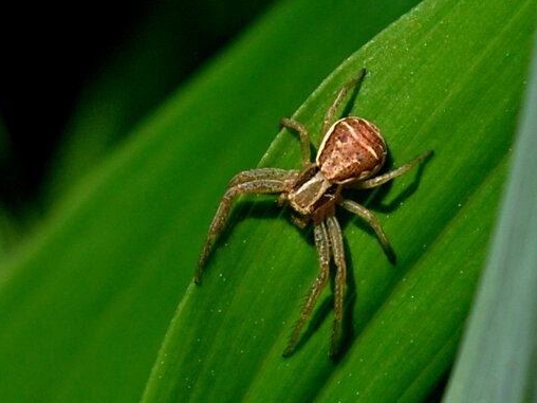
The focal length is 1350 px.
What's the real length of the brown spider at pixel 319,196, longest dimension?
1.7 centimeters
